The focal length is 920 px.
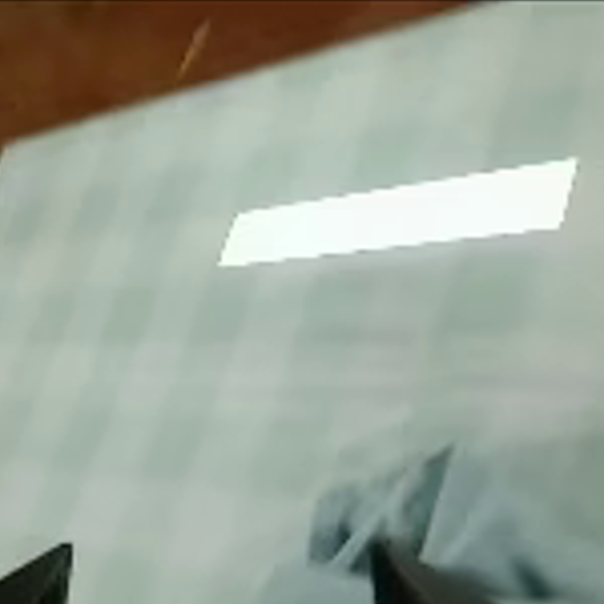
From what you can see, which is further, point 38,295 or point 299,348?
point 38,295

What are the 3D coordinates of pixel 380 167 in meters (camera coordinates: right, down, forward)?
(0.039, -0.068, 0.481)

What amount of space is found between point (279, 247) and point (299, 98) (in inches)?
4.14

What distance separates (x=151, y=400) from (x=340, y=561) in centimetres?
16.7

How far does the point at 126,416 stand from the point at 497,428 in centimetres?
22.3

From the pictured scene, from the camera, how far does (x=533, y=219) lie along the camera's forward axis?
407 millimetres

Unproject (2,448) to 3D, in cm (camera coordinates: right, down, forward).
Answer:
(-18.9, 9.2, 56.3)

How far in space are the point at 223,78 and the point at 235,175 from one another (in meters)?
0.094

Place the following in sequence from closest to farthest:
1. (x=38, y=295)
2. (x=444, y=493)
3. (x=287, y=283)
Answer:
(x=444, y=493) < (x=287, y=283) < (x=38, y=295)

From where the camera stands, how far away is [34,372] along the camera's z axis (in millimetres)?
582

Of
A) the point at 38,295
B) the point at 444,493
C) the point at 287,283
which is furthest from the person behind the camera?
the point at 38,295

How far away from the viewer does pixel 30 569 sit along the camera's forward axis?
168 millimetres

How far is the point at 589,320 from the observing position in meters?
0.368

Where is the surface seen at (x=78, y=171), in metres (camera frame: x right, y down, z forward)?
(-0.163, -0.096, 0.675)

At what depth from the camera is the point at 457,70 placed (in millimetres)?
481

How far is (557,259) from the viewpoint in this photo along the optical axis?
390 mm

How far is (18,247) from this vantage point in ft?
2.218

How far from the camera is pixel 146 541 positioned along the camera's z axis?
1.468ft

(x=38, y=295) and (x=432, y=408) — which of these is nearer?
(x=432, y=408)

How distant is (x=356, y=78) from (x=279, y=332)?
157mm

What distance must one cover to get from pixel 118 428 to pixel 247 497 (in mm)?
113

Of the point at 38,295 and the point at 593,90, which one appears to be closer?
the point at 593,90

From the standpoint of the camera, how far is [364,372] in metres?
0.420
